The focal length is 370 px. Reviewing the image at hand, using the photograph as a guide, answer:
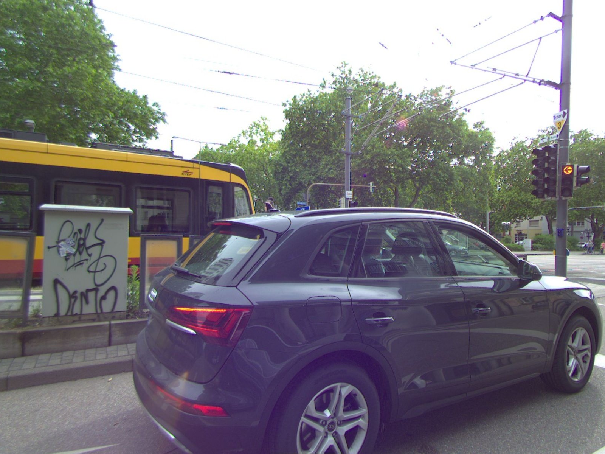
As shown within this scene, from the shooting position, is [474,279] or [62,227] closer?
[474,279]

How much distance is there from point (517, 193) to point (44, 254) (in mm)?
80917

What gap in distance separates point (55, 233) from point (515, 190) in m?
83.1

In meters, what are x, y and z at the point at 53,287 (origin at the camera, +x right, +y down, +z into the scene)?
(-2.64, 0.62, 4.04)

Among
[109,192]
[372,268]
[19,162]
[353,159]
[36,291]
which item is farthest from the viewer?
[353,159]

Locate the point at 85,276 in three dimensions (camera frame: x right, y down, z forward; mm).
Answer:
(-2379, 528, 4162)

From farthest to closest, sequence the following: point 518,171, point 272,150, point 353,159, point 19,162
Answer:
point 518,171 > point 272,150 > point 353,159 > point 19,162

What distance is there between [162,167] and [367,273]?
8.15 m

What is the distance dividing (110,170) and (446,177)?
33.4 meters

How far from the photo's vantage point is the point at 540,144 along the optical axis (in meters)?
9.88

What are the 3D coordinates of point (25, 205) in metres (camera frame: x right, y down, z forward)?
(-6.37, -0.47, 8.77)

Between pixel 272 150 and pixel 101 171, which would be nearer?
pixel 101 171

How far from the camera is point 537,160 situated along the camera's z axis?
992 centimetres

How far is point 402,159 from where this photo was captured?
115 feet

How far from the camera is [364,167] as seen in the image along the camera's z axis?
3744 cm

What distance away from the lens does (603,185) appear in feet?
188

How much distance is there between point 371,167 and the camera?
1428 inches

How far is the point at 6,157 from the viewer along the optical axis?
8518 millimetres

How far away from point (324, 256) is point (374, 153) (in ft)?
118

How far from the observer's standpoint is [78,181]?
921 centimetres

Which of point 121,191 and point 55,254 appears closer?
point 55,254

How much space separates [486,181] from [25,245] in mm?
46845

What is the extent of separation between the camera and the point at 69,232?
4.11 m
